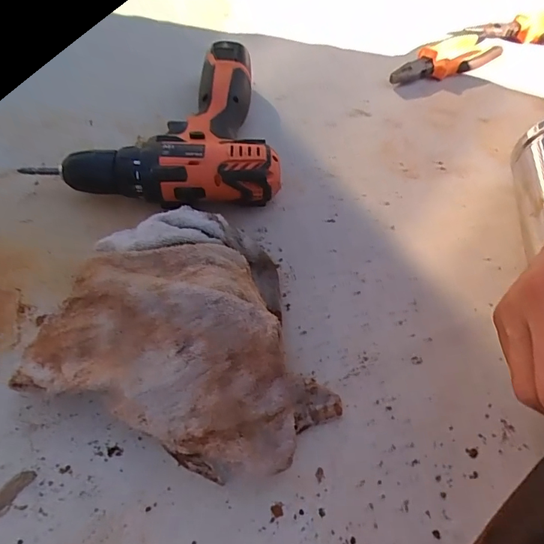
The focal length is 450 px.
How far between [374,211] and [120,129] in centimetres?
27.3

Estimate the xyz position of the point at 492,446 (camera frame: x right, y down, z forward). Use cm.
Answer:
(15.3, 12.1, 31.0)

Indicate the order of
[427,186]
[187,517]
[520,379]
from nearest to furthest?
[520,379]
[187,517]
[427,186]

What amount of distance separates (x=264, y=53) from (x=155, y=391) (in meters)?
0.436

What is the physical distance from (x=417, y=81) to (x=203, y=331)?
16.44 inches

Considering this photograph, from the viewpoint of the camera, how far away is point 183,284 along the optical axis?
30.0 centimetres

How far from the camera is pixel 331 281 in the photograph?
37.7cm

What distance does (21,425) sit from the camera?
0.999 feet

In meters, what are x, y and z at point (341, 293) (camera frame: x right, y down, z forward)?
(0.058, 0.018, 0.371)

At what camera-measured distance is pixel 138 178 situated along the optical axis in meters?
0.374

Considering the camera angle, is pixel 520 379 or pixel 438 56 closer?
pixel 520 379

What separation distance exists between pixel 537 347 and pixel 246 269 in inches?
7.82

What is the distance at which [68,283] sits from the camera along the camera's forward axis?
365 millimetres

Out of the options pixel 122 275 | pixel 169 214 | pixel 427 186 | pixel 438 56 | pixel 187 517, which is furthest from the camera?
pixel 438 56

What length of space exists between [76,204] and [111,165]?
55 millimetres

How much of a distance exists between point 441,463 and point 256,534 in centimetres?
13.1

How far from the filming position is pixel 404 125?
483 millimetres

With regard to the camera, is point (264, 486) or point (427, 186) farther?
point (427, 186)

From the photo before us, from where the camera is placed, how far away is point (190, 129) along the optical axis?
408 mm

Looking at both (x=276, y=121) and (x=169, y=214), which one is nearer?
(x=169, y=214)

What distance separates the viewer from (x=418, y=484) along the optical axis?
29.5cm

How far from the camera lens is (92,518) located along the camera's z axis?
0.276m

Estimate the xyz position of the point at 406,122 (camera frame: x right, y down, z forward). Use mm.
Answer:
(147, -162, 485)
